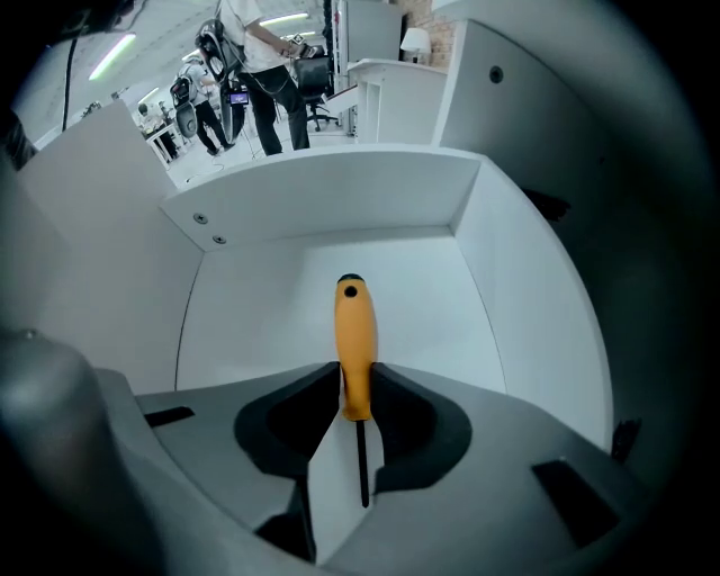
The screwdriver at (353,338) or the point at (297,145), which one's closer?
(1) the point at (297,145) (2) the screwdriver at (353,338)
2
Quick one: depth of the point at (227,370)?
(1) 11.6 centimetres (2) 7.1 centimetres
1
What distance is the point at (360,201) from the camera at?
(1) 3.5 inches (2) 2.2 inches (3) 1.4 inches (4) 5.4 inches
4
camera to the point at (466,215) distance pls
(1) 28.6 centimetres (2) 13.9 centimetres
2
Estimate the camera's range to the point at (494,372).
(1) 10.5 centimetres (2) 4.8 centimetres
1
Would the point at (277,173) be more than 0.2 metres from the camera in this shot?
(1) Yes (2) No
2
